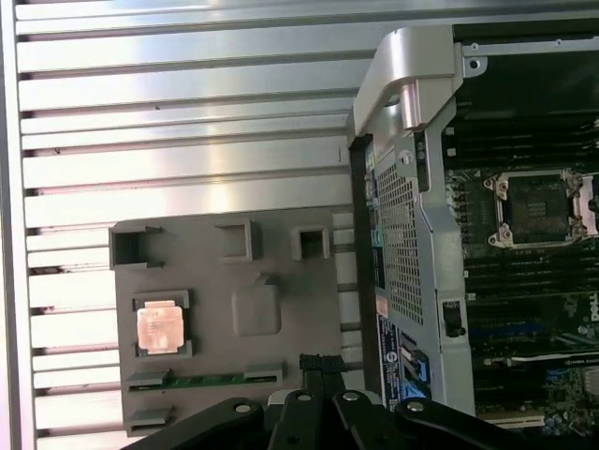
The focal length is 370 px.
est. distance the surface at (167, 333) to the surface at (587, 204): 41.8cm
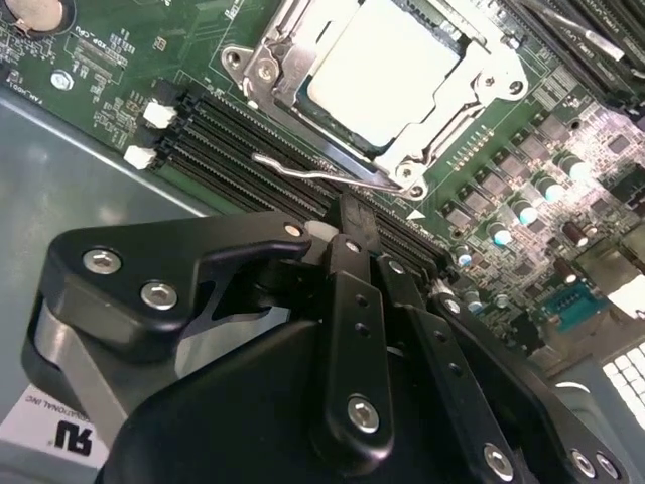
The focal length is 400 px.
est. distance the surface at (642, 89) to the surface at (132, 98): 19.6cm
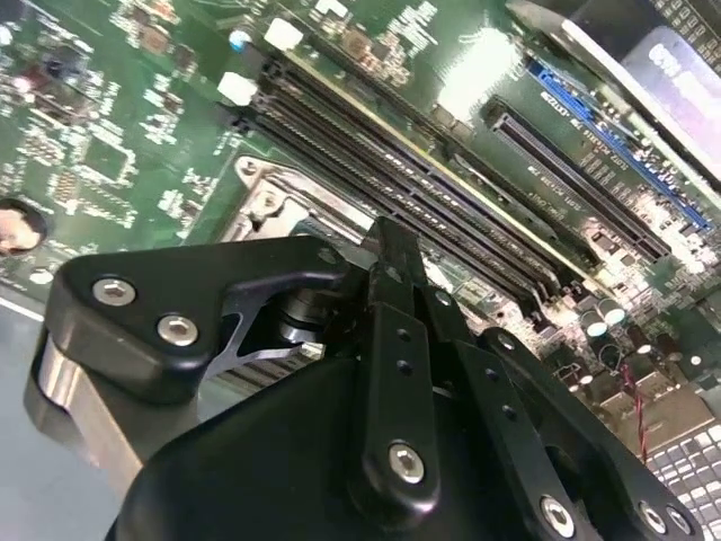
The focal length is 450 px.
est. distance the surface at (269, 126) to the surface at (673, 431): 21.4cm
